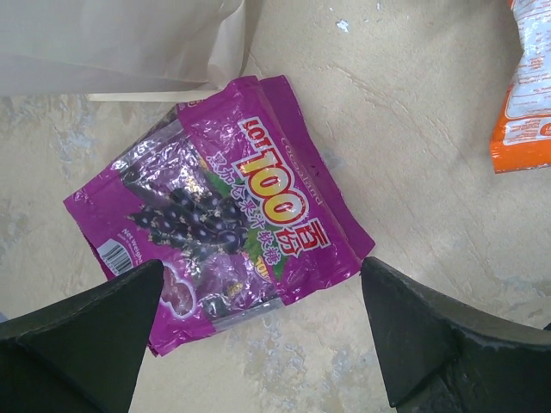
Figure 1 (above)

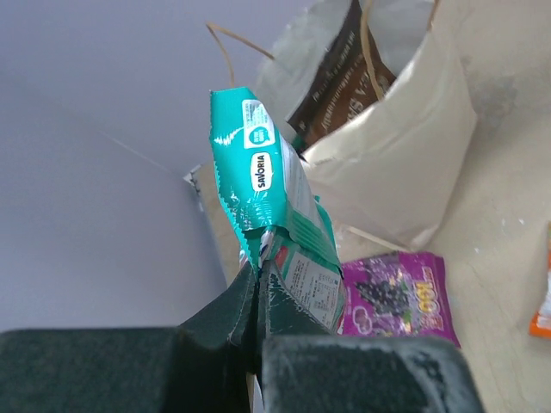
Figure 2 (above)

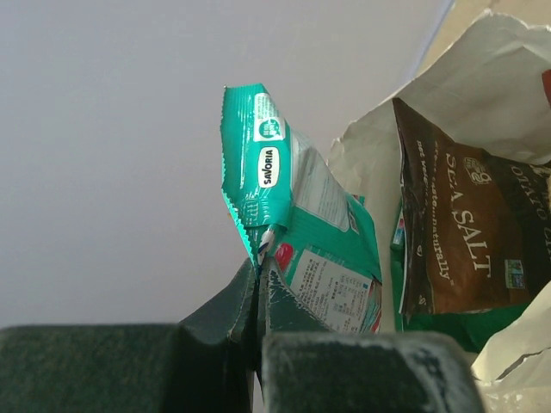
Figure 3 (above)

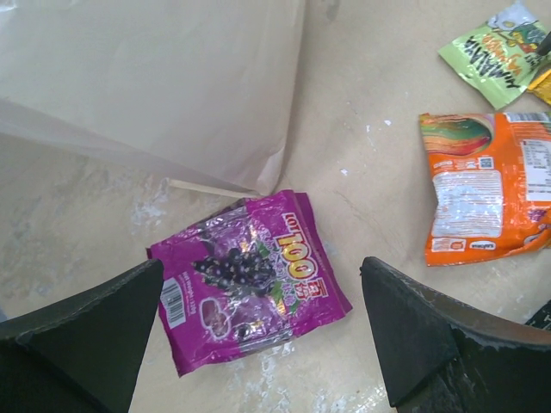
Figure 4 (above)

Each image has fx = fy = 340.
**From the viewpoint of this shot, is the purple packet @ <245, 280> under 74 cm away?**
yes

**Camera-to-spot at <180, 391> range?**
approx. 35.9 cm

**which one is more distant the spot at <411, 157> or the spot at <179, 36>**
the spot at <411, 157>

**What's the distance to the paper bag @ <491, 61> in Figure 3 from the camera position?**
approx. 24.9 cm

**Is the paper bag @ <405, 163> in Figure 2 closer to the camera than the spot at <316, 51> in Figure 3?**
yes

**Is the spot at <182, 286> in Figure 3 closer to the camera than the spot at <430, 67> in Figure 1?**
no

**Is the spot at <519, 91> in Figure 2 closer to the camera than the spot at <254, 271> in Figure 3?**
no

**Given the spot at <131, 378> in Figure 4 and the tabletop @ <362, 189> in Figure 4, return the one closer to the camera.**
the spot at <131, 378> in Figure 4

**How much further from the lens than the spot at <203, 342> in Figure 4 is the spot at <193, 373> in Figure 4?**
approx. 6.2 cm

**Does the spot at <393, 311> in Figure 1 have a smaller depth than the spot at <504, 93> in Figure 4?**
yes

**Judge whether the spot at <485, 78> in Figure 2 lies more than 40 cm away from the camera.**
yes

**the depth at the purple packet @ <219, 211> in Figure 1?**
approx. 20.0 cm

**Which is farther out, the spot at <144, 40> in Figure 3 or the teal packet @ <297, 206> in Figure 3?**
the spot at <144, 40> in Figure 3

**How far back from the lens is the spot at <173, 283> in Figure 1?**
approx. 21.3 cm

